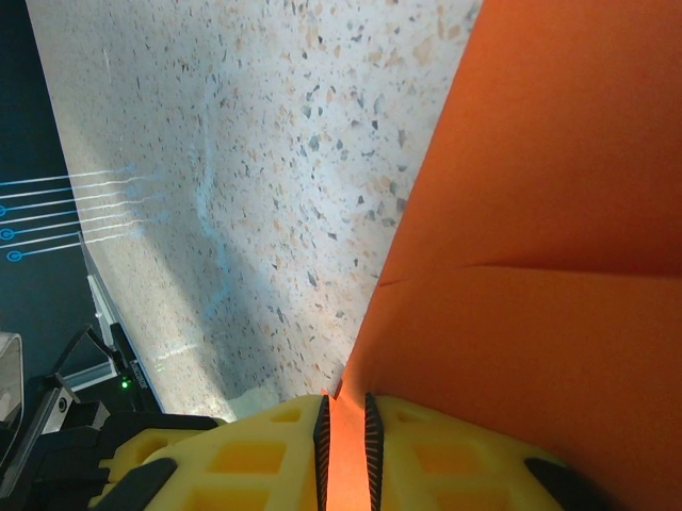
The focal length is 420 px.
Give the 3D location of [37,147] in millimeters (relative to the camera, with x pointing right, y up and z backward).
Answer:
(-405, 149, -548)

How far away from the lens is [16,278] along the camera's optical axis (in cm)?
62.0

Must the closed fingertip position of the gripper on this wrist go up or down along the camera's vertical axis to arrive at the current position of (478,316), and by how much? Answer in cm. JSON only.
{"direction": "up", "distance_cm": 2.6}

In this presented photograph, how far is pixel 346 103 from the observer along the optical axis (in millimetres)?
82

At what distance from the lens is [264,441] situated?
0.068 metres

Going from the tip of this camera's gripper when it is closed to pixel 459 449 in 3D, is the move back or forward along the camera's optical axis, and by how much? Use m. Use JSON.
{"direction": "back", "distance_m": 0.025}

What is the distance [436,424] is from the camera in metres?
0.073

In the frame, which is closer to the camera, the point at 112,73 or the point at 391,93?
the point at 391,93

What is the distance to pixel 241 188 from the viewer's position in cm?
13.0

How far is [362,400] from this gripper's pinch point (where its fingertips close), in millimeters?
6

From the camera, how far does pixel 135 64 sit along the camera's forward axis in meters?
0.187

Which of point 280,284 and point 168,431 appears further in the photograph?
point 168,431

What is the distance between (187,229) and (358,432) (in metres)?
0.126

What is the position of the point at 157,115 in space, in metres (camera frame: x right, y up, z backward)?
(-0.081, 0.063, -0.180)

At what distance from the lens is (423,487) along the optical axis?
5.5cm

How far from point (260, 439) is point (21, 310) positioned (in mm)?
761

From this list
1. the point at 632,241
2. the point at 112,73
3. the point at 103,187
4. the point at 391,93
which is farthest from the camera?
the point at 103,187

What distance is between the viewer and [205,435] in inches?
2.72

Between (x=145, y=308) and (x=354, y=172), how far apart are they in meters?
0.296

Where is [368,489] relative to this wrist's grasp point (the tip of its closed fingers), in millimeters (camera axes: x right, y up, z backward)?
(5, -23, -10)

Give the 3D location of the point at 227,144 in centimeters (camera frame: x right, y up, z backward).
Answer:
(-3.6, 3.6, -13.0)

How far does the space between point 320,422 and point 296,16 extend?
0.082 metres

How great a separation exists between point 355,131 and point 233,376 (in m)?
0.141

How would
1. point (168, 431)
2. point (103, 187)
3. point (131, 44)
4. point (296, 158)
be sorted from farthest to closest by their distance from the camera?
point (103, 187)
point (131, 44)
point (168, 431)
point (296, 158)

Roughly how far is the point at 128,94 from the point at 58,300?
60.8 cm

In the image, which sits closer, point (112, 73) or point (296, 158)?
point (296, 158)

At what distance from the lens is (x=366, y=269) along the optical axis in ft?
0.297
